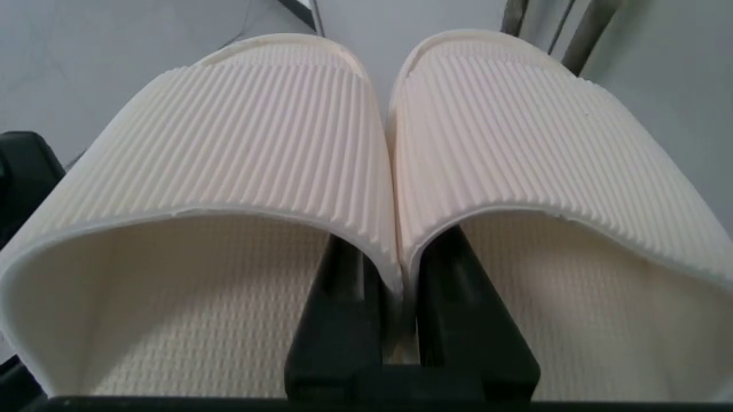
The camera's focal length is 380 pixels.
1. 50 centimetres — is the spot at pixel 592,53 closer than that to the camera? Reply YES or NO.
YES
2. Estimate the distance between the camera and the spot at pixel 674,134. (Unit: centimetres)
21
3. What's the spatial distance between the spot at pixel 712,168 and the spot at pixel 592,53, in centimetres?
9
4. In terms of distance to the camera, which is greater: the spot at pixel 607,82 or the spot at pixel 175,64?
spot at pixel 175,64
